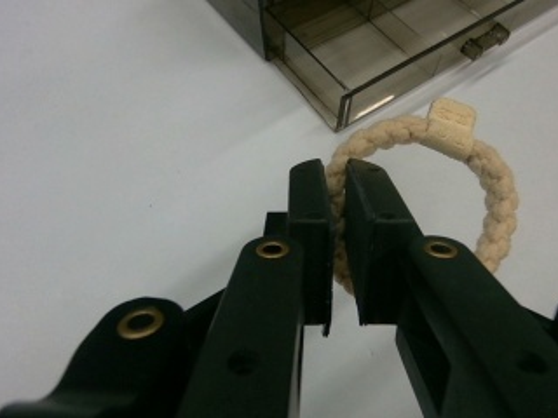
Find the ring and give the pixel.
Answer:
[496, 187]

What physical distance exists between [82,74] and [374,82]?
0.637 ft

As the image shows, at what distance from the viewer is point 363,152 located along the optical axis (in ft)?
0.34

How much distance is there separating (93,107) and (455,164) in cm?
22.7

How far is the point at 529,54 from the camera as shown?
0.25 meters

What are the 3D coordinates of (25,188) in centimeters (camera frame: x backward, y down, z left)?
(-22.5, -1.1, 14.4)

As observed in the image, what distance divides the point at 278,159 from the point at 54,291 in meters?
0.13

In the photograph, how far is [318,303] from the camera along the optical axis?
0.278 ft

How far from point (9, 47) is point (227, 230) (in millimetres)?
218

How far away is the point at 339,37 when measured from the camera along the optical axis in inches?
10.33

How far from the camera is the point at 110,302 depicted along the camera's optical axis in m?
0.19

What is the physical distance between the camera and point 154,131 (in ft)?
0.78

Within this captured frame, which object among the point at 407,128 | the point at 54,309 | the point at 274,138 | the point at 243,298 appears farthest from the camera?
the point at 274,138

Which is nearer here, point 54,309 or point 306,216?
point 306,216

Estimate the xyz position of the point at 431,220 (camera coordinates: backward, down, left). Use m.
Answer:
(-0.197, 0.006, -0.082)

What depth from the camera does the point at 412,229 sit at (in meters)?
0.08

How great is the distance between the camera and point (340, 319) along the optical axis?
177 millimetres

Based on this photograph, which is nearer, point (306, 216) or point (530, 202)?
point (306, 216)
